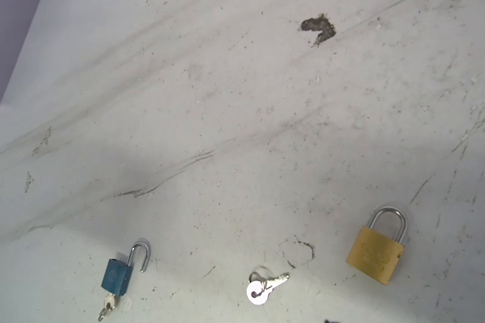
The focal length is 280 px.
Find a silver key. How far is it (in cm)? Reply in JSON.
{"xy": [109, 303], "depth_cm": 25.4}
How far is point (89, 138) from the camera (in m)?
0.34
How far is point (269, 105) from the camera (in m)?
0.23
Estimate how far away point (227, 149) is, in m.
0.24
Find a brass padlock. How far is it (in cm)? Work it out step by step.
Pixel: (376, 252)
Edges: (366, 274), (397, 208)
Span in the image = sqrt((397 - 366)^2 + (274 - 208)^2) = 73 px
Real span: about 4.3 cm
Depth = focal length * real span / span in the image = 280 * 4.3 / 73 = 16.5 cm
